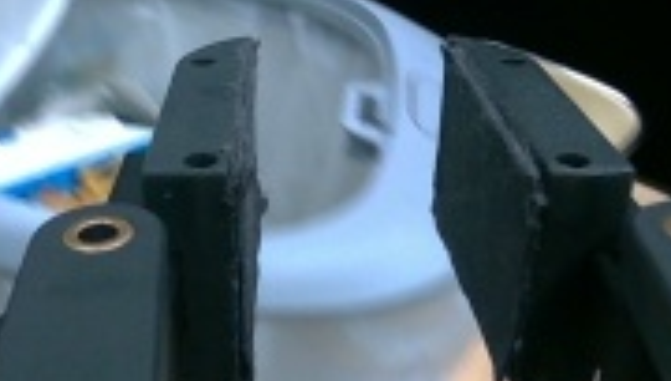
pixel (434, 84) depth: 10.2 inches.
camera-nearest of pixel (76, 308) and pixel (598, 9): Pixel (76, 308).
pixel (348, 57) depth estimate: 12.1 inches.
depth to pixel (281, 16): 12.6 inches.
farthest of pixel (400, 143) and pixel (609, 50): Pixel (609, 50).
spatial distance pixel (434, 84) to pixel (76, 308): 8.0 inches.
